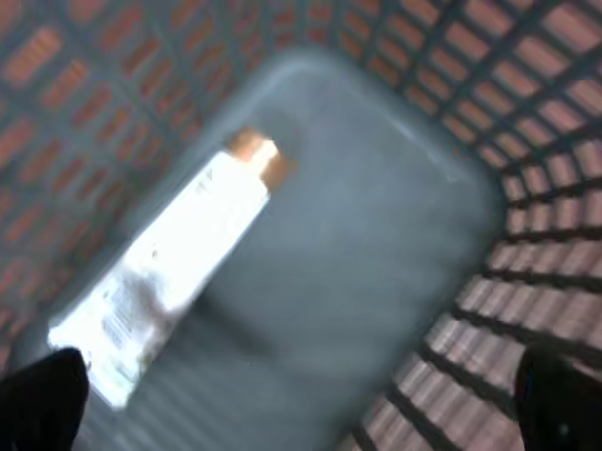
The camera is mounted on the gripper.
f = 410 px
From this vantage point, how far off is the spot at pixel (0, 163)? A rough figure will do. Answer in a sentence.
The spot at pixel (0, 163) sits about 19 centimetres away.

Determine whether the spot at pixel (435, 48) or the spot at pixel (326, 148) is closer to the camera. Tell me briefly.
Should be the spot at pixel (435, 48).

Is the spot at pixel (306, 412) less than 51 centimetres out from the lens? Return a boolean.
True

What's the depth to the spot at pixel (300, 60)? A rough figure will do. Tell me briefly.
Roughly 32 centimetres from the viewpoint.

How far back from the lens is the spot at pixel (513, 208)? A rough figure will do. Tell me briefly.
Close to 30 centimetres.

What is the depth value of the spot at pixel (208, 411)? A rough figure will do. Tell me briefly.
Roughly 30 centimetres.

